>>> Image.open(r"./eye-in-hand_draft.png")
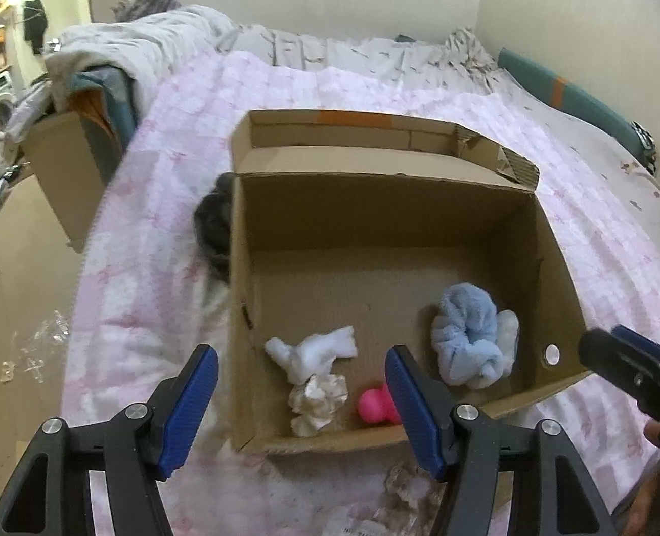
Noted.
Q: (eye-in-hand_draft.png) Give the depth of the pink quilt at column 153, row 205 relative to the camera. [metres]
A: 0.323 metres
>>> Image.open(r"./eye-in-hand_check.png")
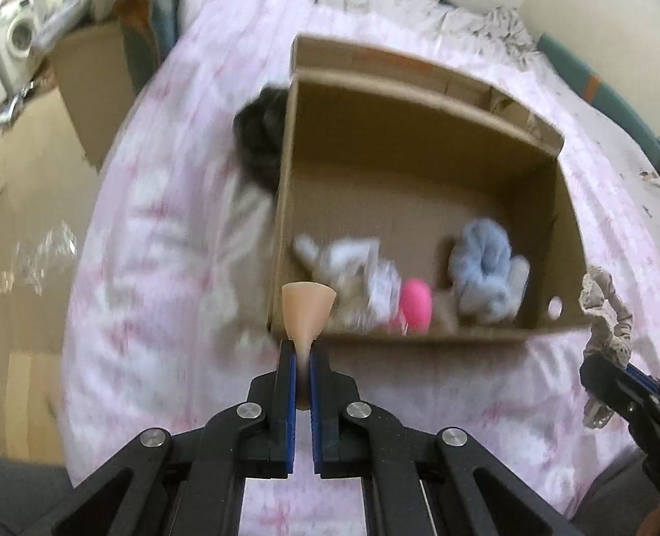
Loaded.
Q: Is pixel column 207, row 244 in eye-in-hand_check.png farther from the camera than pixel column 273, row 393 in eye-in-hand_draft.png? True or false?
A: true
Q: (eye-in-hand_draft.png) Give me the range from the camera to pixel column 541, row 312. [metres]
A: 0.254 metres
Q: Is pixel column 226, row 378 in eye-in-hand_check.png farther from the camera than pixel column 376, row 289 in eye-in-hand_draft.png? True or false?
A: false
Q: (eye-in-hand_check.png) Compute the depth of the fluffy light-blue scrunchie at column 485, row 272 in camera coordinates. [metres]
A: 0.275 metres
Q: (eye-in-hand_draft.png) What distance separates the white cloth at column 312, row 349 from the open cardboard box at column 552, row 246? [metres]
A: 0.237 metres
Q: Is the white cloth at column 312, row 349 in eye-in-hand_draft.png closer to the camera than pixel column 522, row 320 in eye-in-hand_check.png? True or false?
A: true
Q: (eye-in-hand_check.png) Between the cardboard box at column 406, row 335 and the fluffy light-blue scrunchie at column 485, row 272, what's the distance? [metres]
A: 0.155 metres
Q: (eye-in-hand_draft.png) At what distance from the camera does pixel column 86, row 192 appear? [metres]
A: 0.626 metres
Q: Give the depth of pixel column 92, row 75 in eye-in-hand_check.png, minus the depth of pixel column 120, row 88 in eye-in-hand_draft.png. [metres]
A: 0.165 metres
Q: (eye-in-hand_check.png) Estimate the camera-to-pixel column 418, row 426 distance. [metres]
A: 0.216 metres
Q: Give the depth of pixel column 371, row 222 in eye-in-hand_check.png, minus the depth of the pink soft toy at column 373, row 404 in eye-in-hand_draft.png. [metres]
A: 0.071 metres
